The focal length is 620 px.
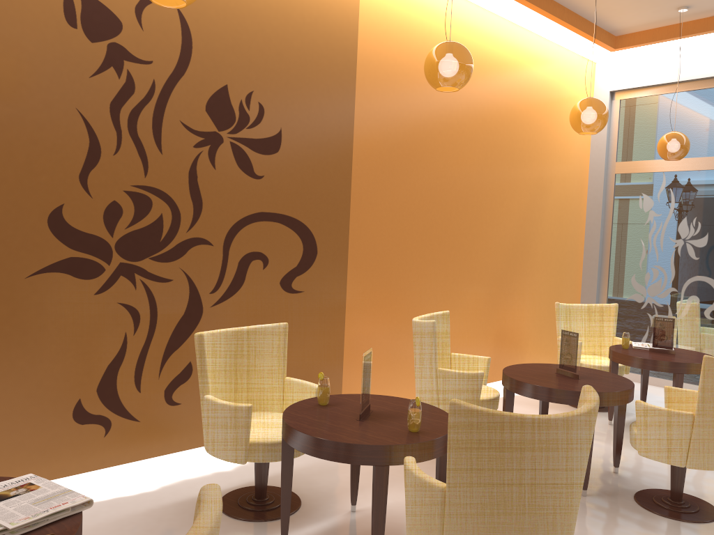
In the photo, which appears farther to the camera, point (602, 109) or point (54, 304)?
point (602, 109)

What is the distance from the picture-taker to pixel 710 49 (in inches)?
265

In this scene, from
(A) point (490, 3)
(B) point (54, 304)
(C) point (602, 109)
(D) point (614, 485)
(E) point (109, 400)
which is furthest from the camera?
(A) point (490, 3)

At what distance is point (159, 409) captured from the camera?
4.00 meters

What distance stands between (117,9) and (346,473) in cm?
324

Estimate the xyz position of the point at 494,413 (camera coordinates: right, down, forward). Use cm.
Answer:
(48, 51, 216)

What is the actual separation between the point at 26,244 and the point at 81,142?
0.66m

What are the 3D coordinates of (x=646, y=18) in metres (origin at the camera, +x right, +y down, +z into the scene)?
(3.02, -2.60, 6.46)

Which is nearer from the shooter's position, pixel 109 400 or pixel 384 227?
pixel 109 400

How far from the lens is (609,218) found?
763cm

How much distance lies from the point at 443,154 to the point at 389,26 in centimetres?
126

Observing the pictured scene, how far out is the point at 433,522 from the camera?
234cm

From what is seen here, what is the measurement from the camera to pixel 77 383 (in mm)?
3634

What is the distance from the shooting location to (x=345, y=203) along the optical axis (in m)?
4.98

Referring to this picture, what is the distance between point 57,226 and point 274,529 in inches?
81.6

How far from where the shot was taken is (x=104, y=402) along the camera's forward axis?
3754mm

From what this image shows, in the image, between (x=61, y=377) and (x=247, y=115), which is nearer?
(x=61, y=377)

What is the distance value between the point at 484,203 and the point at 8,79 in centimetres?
435

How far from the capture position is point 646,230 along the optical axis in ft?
24.0

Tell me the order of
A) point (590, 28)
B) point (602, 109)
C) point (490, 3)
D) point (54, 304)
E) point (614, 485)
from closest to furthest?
point (54, 304) → point (614, 485) → point (602, 109) → point (490, 3) → point (590, 28)

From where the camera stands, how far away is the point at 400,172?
540cm

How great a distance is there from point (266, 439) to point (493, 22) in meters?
4.77

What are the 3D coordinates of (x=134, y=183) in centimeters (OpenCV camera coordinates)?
(-136, -51, 379)
